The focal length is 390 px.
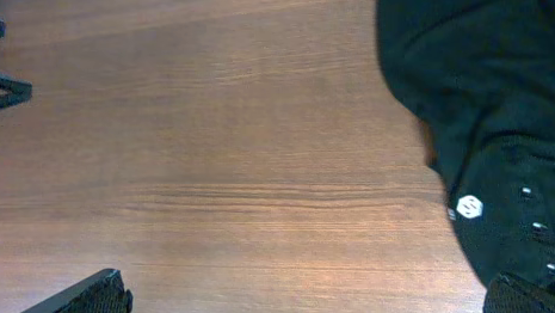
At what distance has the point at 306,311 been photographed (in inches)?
18.08

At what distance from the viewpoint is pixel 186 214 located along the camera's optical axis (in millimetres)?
521

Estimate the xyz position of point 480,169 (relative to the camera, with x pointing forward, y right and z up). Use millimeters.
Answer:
(404, 220, -14)

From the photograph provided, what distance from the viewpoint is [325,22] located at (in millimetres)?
514

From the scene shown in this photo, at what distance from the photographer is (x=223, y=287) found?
1.613 ft

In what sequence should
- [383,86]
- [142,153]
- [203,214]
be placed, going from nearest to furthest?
[383,86] → [203,214] → [142,153]

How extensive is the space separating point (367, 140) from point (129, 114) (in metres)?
0.34

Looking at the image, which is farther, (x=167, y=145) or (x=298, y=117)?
(x=167, y=145)

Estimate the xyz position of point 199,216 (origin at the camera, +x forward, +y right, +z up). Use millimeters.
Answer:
(516, -100, -78)

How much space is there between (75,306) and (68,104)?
1.980 ft

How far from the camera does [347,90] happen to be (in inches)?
19.24

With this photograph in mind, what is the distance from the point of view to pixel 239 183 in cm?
50.8

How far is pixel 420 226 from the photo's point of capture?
439 mm

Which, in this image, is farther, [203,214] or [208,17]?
[208,17]

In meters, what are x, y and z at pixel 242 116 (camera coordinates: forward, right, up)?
(0.522, -0.045, 0.054)

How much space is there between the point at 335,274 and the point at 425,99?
229 millimetres

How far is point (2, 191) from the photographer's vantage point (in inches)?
23.97

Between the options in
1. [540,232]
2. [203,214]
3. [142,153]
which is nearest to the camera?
[540,232]

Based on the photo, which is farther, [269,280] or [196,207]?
[196,207]

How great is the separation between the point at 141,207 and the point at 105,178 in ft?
0.24

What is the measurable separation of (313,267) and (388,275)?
88mm

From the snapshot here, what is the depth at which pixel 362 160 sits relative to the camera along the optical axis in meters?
0.47

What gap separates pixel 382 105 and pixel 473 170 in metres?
0.13
